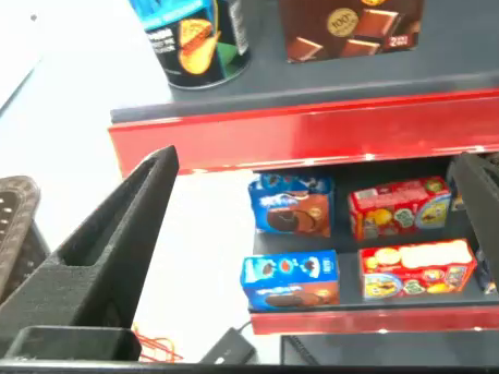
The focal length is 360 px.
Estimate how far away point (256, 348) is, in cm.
95.8
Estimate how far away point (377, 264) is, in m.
0.483
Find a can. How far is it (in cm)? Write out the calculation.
Position in the image: (186, 10)
Endpoints: (148, 37), (243, 21)
Size in the image = √((243 − 148)² + (37 − 21)²) = 96 px
True size ≈ 6.1 cm
Depth = focal length × true size ÷ size in the image = 360 × 6.1 ÷ 96 = 22.9 cm
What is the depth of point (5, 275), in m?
0.247
